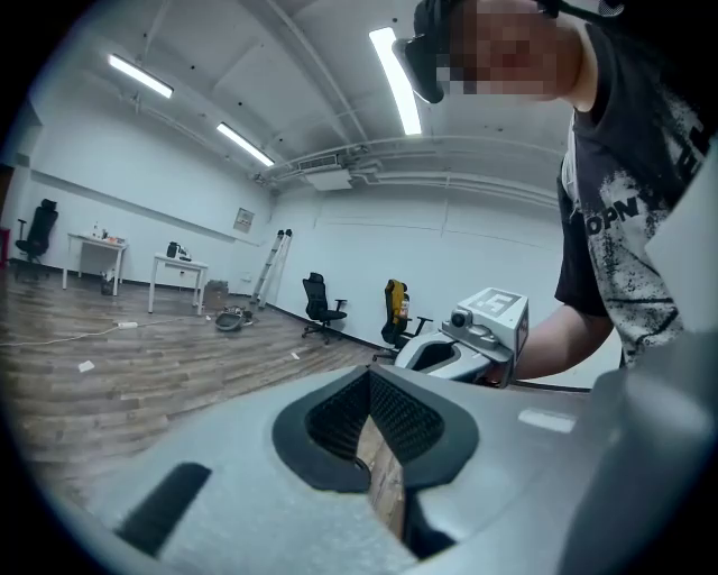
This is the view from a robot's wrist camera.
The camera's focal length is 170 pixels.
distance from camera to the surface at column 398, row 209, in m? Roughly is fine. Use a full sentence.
The surface at column 398, row 209 lies at roughly 3.0 m from the camera.
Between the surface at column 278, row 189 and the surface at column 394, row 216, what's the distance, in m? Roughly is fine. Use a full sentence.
Between the surface at column 278, row 189 and the surface at column 394, row 216, the distance is 3.7 m.
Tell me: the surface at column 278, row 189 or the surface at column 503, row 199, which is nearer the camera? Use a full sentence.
From the camera's viewpoint, the closer of the surface at column 278, row 189 and the surface at column 503, row 199 is the surface at column 503, row 199.
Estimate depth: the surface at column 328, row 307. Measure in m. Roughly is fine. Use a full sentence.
The surface at column 328, row 307 appears at a camera distance of 3.3 m.
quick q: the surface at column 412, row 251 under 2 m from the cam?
No
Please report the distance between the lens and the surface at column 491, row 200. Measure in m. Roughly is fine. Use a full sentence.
Looking through the camera, the surface at column 491, row 200 is about 2.3 m away.
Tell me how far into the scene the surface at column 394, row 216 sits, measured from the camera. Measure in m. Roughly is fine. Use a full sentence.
The surface at column 394, row 216 sits 3.0 m from the camera.
